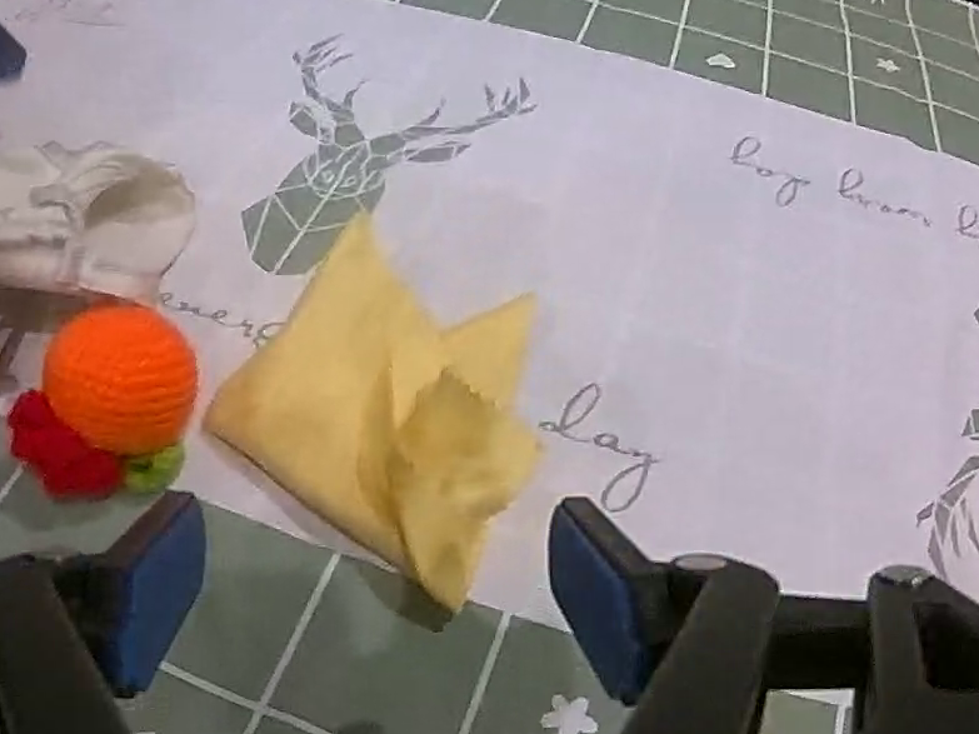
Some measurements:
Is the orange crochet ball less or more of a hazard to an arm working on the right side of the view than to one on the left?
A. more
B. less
B.
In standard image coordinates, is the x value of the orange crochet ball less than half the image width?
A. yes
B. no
A.
